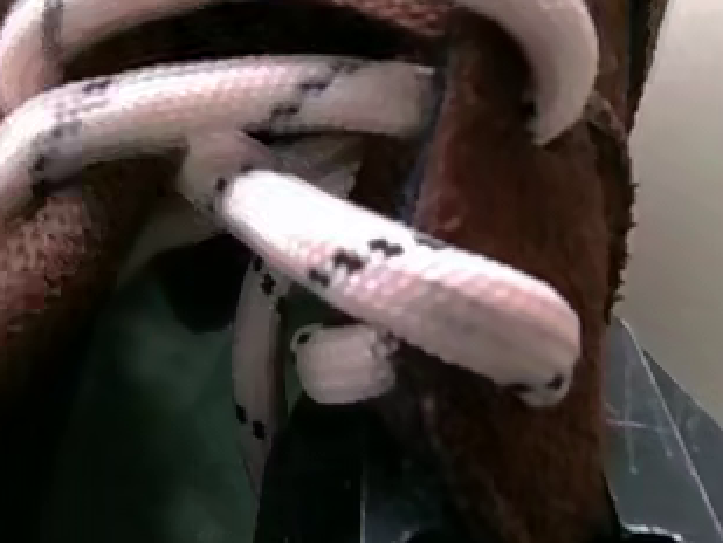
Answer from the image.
Looking through the camera, the surface at <445, 85> is about 6.1 centimeters away.
The estimated distance from the surface at <445, 85> to the surface at <71, 50> is 2.6 centimeters.
Straight-line distance, the surface at <164, 85> to the surface at <97, 104>: 0.4 centimeters.
From where the picture was taken, the surface at <483, 492> is about 5.8 centimeters away.
The surface at <97, 104> appears at a camera distance of 6.0 centimeters.
The straight-line distance between the surface at <317, 97> and the surface at <382, 122> is 0.5 centimeters.
The surface at <71, 50> sits 6.4 centimeters from the camera.
